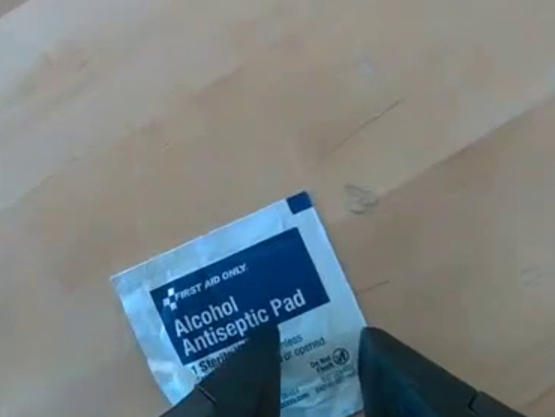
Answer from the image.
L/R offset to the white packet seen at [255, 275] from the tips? 1.7 cm left
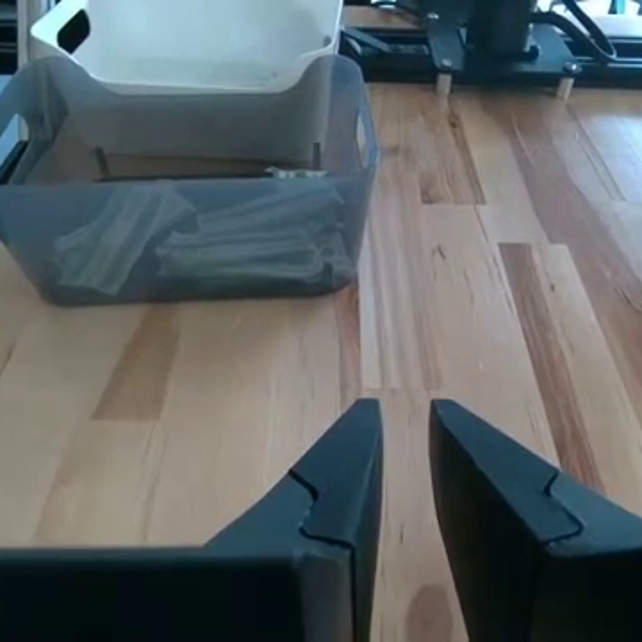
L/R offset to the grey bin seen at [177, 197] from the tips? 9.5 cm left
